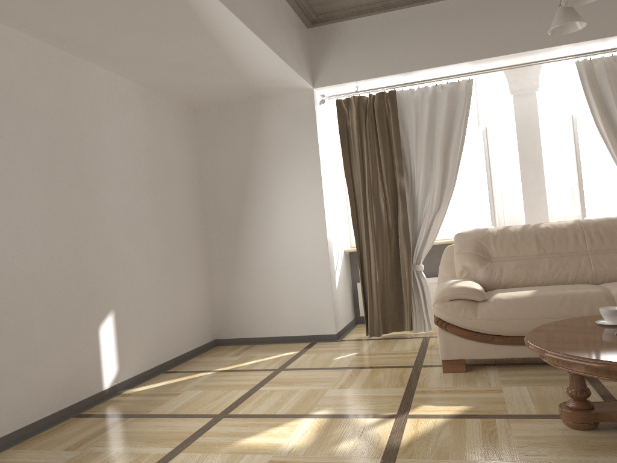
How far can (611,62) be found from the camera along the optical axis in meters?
4.37

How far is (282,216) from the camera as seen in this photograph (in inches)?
195

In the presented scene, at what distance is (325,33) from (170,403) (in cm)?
339

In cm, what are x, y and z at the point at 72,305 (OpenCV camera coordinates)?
(-148, 46, 334)

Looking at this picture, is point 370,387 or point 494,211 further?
point 494,211

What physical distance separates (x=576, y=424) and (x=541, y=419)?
194 mm

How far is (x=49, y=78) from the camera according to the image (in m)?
3.34

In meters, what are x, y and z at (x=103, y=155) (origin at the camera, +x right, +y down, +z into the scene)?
(-1.45, -0.54, 3.78)

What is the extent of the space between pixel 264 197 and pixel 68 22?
7.68 ft

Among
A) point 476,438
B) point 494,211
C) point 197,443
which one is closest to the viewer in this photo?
point 476,438

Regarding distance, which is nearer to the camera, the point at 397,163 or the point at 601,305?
the point at 601,305

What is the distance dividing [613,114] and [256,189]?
122 inches

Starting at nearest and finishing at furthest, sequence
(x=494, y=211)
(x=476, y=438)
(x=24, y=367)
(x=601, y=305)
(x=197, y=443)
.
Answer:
(x=476, y=438) → (x=197, y=443) → (x=24, y=367) → (x=601, y=305) → (x=494, y=211)

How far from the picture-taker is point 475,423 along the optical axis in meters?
2.50

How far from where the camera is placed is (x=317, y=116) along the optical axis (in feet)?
16.1

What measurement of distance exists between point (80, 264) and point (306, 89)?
99.9 inches

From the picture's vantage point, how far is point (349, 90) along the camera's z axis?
5.05m

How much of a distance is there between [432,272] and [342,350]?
157 centimetres

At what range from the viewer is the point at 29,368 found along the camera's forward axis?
2.97m

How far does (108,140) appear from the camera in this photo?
3843 millimetres

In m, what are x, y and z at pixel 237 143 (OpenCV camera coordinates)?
(-0.68, -0.84, 5.08)

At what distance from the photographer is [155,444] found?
2624 millimetres
